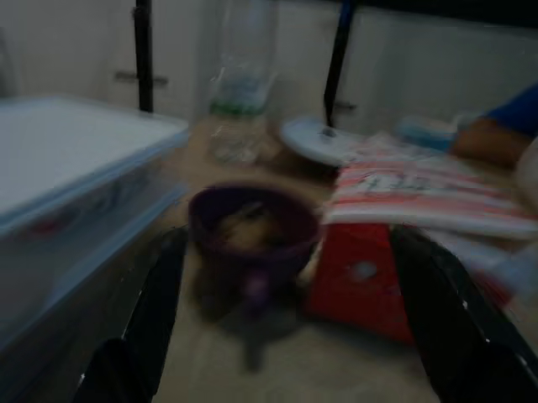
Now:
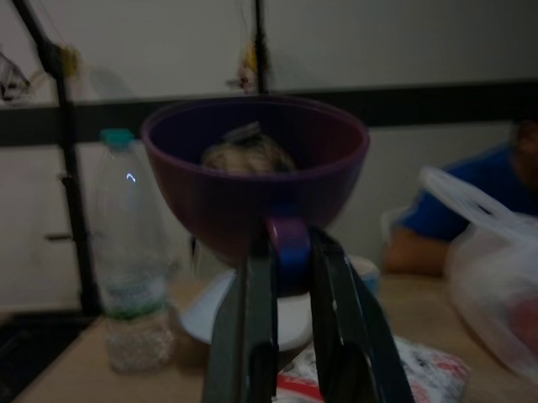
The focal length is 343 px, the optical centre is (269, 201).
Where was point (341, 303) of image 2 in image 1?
on the gripper
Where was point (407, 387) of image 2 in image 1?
on the gripper
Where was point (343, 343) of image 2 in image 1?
on the gripper
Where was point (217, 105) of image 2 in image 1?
moved
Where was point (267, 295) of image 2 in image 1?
on the gripper
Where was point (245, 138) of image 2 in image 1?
moved
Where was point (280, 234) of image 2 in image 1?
on the gripper
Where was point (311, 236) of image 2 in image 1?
on the gripper
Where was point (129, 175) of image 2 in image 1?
out of view
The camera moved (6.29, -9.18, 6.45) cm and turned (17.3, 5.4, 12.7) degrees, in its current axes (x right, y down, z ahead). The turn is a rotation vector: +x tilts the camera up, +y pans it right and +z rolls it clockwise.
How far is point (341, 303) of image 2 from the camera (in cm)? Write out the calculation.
Match in image 1: it moves with the camera, so can't triangulate
Estimated depth ≈ 7.2 cm
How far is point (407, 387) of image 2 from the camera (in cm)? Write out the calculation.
Match in image 1: it moves with the camera, so can't triangulate
Estimated depth ≈ 6.3 cm
